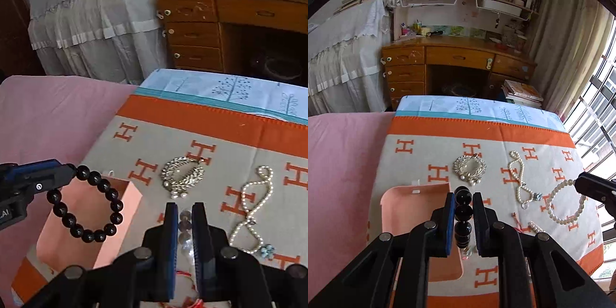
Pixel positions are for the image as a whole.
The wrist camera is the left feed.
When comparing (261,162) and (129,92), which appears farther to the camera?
(129,92)

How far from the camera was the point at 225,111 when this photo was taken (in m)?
0.427

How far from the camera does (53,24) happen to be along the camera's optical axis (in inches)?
59.31

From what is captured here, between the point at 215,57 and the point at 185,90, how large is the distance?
802mm

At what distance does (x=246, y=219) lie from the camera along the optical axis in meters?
0.289

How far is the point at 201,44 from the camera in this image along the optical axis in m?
1.124

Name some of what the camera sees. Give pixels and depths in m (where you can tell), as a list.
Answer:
- white pearl bracelet (185, 233)
- box (60, 243): 0.356 m
- red string bracelet (183, 301)

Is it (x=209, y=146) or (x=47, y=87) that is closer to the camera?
(x=209, y=146)

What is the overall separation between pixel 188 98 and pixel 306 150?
275mm

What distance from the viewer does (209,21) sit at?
3.206 ft

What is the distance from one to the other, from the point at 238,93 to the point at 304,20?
26.83 inches

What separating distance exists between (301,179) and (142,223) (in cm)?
26.2

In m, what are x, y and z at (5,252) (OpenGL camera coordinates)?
(-0.471, -0.297, -0.531)

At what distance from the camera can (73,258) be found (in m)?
0.332

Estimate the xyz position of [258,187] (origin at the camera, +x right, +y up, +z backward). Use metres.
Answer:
(0.159, -0.051, -0.314)

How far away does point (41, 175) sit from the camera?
170mm

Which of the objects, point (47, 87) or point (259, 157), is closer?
point (259, 157)

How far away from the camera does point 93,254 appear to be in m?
0.325
